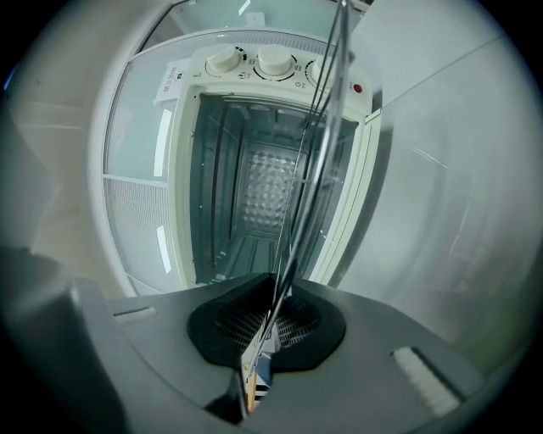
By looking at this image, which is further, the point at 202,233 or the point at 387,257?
the point at 202,233

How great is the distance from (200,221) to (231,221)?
173 mm

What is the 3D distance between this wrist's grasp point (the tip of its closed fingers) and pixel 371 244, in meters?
0.13

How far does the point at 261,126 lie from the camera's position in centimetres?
23.0

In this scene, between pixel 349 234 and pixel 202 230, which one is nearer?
pixel 349 234

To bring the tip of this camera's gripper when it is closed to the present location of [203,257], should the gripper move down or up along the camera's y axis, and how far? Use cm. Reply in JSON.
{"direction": "down", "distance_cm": 3.3}

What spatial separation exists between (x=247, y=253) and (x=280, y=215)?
16.3 centimetres

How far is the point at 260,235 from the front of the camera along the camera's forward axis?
430 millimetres

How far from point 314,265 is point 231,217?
10.34 inches

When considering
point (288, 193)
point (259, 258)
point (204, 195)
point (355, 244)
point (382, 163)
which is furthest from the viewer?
point (288, 193)

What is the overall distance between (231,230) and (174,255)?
204 millimetres

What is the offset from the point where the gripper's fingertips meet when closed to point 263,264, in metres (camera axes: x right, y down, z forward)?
(-0.015, 0.075, 0.197)

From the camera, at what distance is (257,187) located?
1.288 feet

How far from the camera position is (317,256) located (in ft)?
0.73

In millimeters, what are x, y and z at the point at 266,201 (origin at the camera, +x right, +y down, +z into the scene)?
(-18, -38, 404)

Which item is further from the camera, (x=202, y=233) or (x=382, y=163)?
(x=202, y=233)

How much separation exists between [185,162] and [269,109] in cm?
13.4

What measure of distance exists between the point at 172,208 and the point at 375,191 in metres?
0.27

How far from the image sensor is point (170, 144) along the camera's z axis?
4.93 inches

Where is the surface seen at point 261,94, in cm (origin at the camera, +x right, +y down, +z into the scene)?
(-1.2, -13.9, 11.7)

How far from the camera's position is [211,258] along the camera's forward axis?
25.6 centimetres

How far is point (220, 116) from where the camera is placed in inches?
6.43

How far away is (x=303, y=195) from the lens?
1.106 ft

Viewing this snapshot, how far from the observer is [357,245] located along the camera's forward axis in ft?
0.52

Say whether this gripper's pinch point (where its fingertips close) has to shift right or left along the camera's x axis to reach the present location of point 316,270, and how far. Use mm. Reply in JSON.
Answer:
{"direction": "right", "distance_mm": 79}

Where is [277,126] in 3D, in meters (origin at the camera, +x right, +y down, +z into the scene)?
(0.009, -0.166, 0.217)

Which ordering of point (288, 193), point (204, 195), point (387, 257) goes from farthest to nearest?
point (288, 193) > point (204, 195) > point (387, 257)
